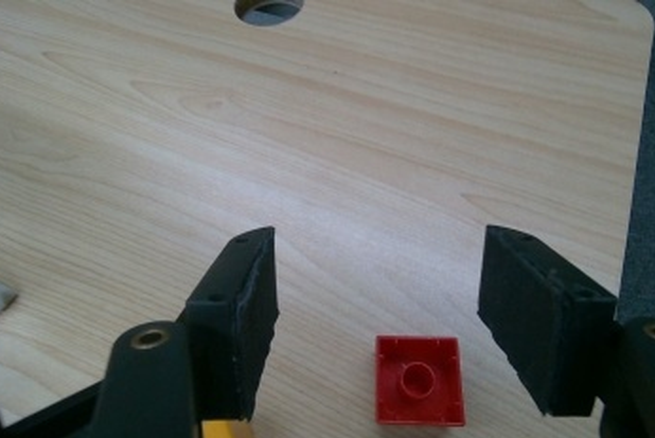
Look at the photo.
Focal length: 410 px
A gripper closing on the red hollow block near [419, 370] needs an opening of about 31 millimeters.
